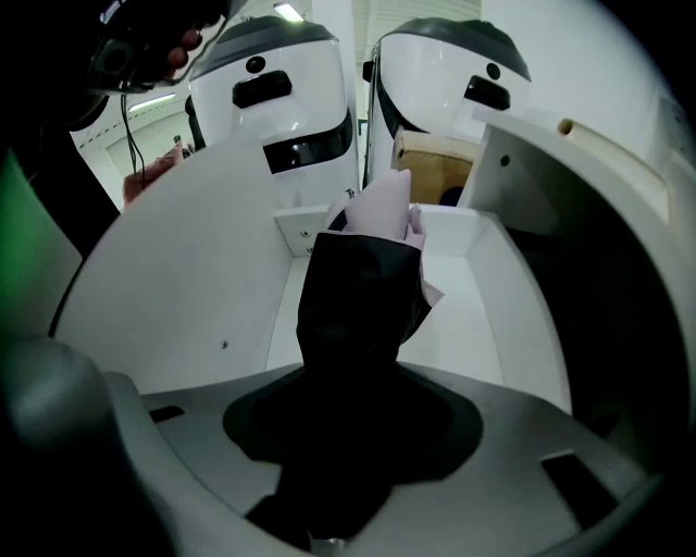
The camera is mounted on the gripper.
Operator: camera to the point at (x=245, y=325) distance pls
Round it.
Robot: Approximately 14 cm.
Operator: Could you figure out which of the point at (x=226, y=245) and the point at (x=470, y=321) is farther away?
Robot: It would be the point at (x=470, y=321).
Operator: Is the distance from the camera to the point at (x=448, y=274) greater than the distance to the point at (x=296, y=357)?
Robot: Yes.
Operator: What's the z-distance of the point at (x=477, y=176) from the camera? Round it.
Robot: The depth is 17 cm.
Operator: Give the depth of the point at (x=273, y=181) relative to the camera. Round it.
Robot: Depth: 19 cm.
